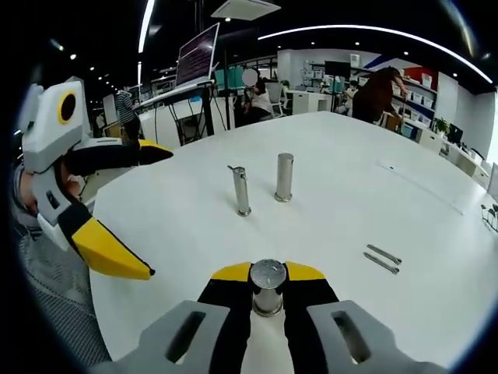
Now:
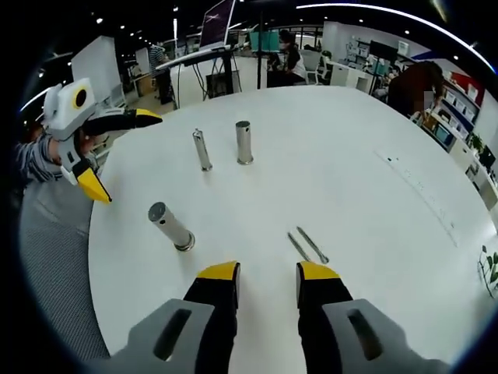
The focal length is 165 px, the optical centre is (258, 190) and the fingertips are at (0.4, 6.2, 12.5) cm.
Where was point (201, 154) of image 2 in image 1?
[240, 196]
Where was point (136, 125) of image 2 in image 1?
[139, 161]
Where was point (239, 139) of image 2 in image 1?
[281, 173]
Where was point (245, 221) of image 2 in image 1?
[322, 257]
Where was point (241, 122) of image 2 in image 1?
[283, 154]
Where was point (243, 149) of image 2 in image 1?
[284, 183]
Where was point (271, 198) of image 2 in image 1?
[330, 227]
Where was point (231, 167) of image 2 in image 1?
[272, 207]
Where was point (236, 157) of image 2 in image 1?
[274, 194]
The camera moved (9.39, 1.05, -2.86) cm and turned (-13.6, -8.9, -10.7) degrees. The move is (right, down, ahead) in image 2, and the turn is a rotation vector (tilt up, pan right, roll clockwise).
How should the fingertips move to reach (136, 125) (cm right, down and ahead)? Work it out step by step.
Same point in image 1: (139, 161)
Lens distortion: too large to triangulate
Depth by eye ≈ 18.5 cm
Right of the camera ≈ -18.6 cm
Down from the camera ≈ -10.0 cm
From the fingertips = (right, down, depth) − fingertips = (-18.6, -10.0, 18.5) − (0.4, 6.2, 12.5) = (-19.0, -16.2, 6.0) cm
Would closing now pinch that exact spot? no
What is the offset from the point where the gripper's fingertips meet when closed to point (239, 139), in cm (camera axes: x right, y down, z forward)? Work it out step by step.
Same point in image 1: (281, 173)
Lens distortion: small
Without the rotation = (281, 173) rotated by (13.6, 8.9, 10.7) degrees = (317, 138)
Parallax in x = 317 − 239 = 78 px
Pixels from centre = 317 − 258 = 59 px
Depth = (focal length × move right − pixels from centre × move ahead) ÷ parallax = (165 × 9.39 − 59 × (-2.86)) ÷ 78 = (1549.35 − (-168.74)) ÷ 78 = 1718.09 ÷ 78 = 22.0 cm
Right of the camera ≈ -2.7 cm
Down from the camera ≈ -7.2 cm
From the fingertips = (right, down, depth) − fingertips = (-2.7, -7.2, 22.0) − (0.4, 6.2, 12.5) = (-3.1, -13.4, 9.5) cm
Would closing now pinch that exact spot? no
